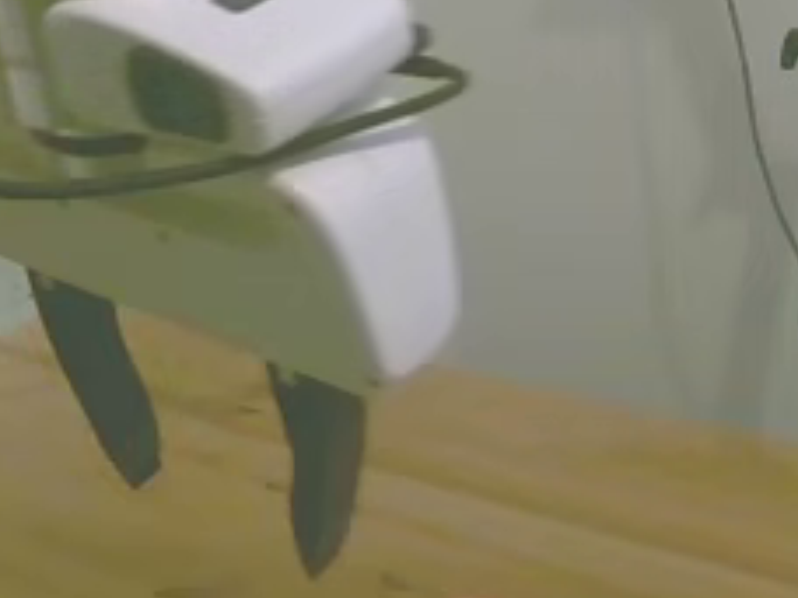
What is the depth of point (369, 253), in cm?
35.2
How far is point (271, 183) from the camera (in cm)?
35.6
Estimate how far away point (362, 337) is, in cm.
36.3
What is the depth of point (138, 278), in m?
0.423
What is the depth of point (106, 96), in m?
0.358
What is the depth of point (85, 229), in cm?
43.0
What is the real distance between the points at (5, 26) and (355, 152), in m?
0.099
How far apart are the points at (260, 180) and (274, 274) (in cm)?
3.2
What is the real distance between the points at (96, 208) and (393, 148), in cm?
10.8
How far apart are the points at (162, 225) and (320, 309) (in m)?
0.059
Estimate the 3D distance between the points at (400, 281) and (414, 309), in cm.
1.1
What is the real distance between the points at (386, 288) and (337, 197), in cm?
3.2
